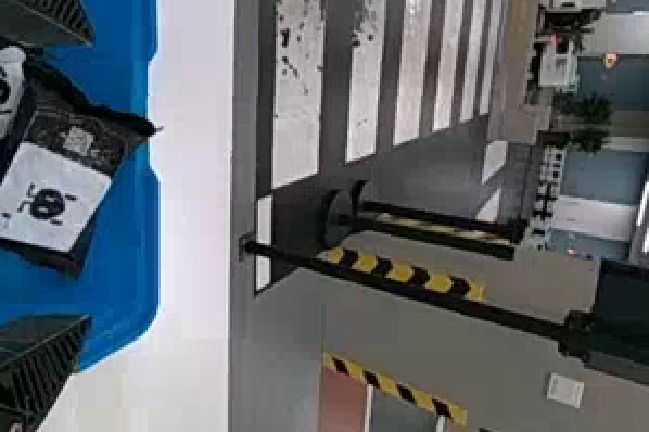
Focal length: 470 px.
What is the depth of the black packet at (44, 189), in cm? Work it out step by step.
Real size ≈ 10.7 cm
Edges: (15, 251), (87, 103)
Size in pixels = √((87 - 15)² + (251 - 103)²) = 165 px
Distance = focal length × real size / size in pixels = 470 × 10.7 / 165 = 30.5 cm
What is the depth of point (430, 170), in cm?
402.4
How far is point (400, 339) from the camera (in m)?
2.407
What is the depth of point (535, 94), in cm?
775.5
